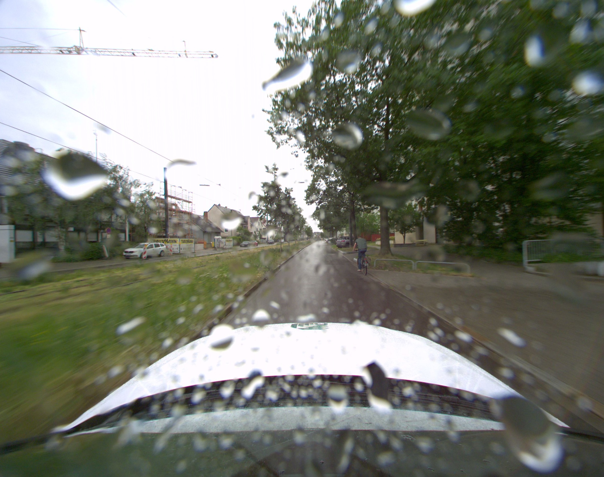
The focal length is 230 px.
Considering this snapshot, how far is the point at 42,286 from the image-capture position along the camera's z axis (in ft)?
27.0

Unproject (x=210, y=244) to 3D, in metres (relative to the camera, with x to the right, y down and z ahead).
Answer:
(-19.71, 1.57, 46.44)

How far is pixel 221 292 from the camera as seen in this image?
17.0ft

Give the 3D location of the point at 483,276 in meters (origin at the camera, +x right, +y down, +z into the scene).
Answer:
(6.38, 1.40, 8.11)

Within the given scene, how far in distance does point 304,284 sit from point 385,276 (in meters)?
3.41

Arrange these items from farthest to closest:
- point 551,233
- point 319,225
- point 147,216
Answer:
point 319,225
point 147,216
point 551,233

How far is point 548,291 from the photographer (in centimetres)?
577

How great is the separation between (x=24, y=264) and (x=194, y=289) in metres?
21.8

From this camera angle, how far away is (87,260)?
19806mm

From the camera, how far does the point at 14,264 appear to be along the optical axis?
17405mm

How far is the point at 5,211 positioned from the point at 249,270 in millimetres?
26109

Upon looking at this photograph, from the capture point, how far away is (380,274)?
9.33m

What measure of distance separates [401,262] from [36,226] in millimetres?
28221

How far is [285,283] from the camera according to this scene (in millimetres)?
7651

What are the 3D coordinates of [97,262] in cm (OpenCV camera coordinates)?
(-1744, 205, 1889)

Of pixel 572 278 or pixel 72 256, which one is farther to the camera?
pixel 72 256

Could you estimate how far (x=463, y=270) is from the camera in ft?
29.4

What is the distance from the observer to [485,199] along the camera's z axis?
15.4 metres

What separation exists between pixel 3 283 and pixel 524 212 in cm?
2007

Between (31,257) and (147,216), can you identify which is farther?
(147,216)

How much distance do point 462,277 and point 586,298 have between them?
292 cm

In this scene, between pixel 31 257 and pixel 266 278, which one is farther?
pixel 31 257

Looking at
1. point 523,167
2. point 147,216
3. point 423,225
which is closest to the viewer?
point 523,167
